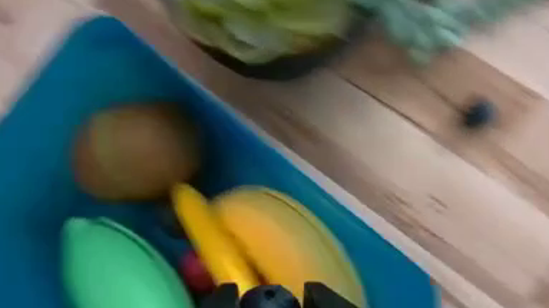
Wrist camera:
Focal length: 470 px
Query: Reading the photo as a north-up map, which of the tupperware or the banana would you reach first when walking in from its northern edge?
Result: the tupperware
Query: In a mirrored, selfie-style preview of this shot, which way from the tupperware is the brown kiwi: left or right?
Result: left
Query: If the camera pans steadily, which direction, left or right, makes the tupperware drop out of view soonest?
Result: right
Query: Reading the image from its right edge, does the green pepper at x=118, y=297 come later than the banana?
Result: yes
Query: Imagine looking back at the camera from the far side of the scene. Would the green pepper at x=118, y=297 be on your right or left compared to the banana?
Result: right
